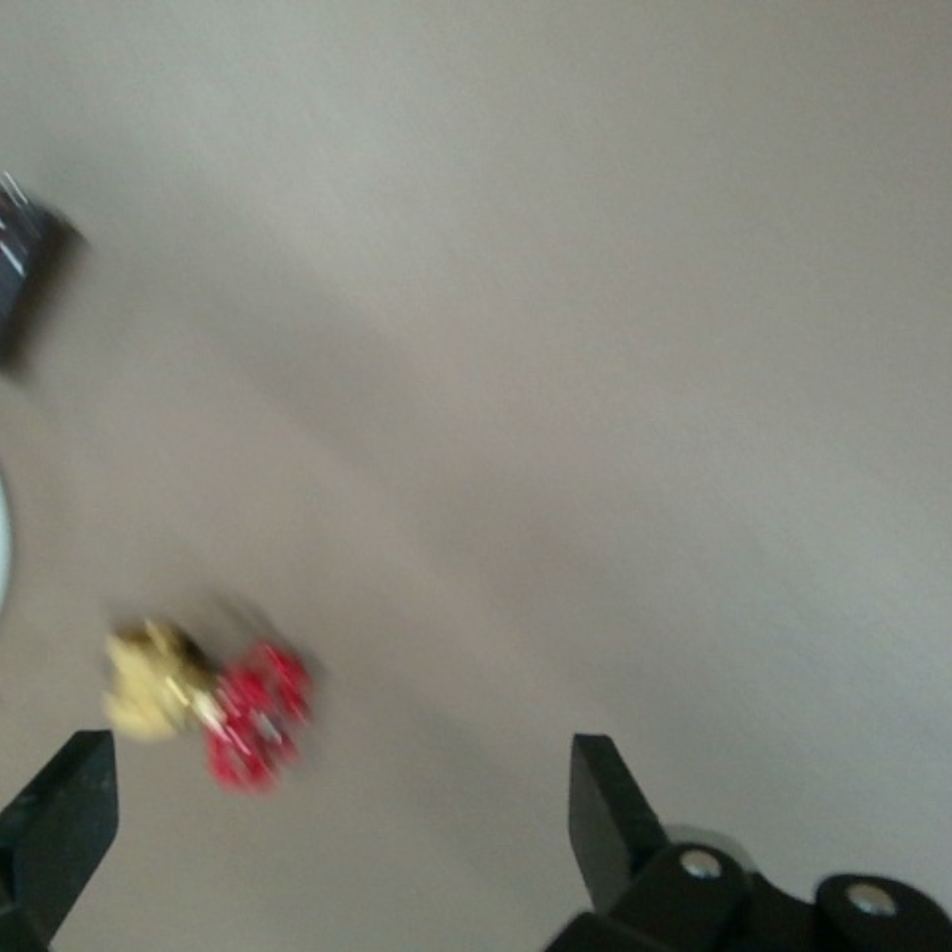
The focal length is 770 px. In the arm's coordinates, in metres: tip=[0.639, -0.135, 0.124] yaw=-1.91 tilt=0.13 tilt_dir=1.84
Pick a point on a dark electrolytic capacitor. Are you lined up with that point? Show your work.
Dark electrolytic capacitor: at (8, 238)
Where the gripper would land: (400, 594)
Error right in the image ≈ -0.130 m
Error up in the image ≈ 0.131 m
Image right, in the arm's axes = (cos(yaw), sin(yaw)) = (cos(-1.91), sin(-1.91)) = (-0.333, -0.943)
Image up, in the arm's axes = (-sin(yaw), cos(yaw)) = (0.943, -0.333)
Move = error right × image right + error up × image up = -0.130 × (-0.333, -0.943) + 0.131 × (0.943, -0.333) = (0.167, 0.079) m
Target = tip + move = (0.639, -0.135) + (0.167, 0.079) = (0.806, -0.056) m
Distance to move = √(0.167² + 0.079²) = 0.185 m
Lined up (within 0.02 m)? 0.185 ≥ 0.02, so no
